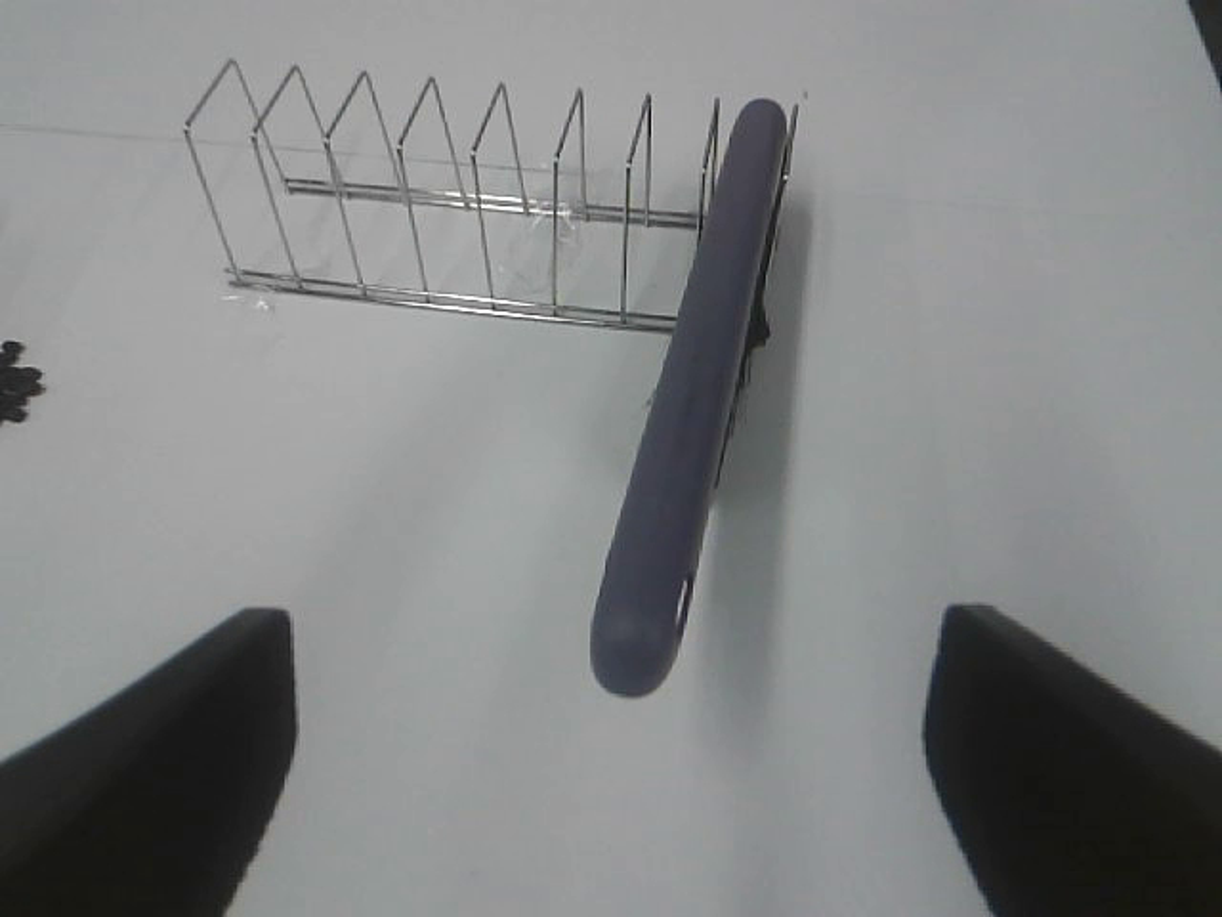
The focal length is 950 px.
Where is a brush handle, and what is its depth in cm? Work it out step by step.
Position in the image: (697, 400)
Opposite edges: (658, 388), (735, 409)
Size in the image = sqrt((735 - 658)^2 + (409 - 388)^2) = 80 px
Real size ≈ 2.9 cm
Depth = focal length * real size / size in the image = 950 * 2.9 / 80 = 34.4 cm
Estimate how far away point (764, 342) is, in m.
0.507
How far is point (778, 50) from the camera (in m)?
0.655
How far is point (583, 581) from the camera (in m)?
0.427
